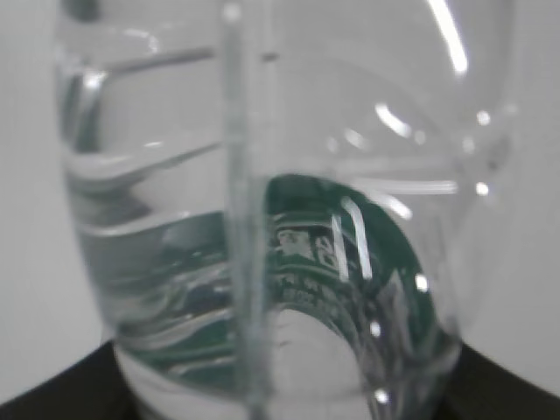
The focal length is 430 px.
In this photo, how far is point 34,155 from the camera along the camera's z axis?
0.293 meters

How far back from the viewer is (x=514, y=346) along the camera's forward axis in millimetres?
317

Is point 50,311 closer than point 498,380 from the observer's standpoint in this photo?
No

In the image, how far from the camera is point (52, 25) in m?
0.311

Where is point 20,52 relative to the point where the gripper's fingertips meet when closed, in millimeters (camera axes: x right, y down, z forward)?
(-168, -117, 158)

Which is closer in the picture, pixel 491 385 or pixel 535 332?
pixel 491 385

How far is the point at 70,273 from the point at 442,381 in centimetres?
33.3

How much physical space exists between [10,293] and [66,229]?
0.251 ft

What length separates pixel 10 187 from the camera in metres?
0.267

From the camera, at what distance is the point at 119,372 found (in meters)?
0.071

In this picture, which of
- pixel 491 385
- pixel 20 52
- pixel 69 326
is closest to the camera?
pixel 491 385

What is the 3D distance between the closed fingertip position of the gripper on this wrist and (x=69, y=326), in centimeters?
28.2

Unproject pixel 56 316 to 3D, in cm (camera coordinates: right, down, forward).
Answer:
(-16.6, 9.0, 31.8)

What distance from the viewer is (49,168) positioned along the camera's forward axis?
0.311m

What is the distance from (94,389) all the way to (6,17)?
280 millimetres

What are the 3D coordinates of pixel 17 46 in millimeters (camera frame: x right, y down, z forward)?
(-169, -94, 276)

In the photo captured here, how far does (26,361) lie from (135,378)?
0.871 ft

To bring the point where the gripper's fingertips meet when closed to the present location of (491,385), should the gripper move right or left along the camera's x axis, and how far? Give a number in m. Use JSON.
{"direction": "right", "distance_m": 0.033}

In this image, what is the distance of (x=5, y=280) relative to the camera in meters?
0.262

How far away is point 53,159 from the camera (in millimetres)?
314

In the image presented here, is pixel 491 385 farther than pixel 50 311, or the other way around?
pixel 50 311

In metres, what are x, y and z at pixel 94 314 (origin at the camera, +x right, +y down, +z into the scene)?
(-0.164, 0.106, 0.379)

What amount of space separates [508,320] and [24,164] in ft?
1.161

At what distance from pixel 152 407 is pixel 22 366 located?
260mm

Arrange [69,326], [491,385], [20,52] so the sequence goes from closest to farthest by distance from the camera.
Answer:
[491,385]
[20,52]
[69,326]

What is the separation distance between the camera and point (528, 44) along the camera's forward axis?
326 mm

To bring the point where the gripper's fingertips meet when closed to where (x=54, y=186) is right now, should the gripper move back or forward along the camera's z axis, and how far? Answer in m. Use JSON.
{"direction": "forward", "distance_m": 0.196}
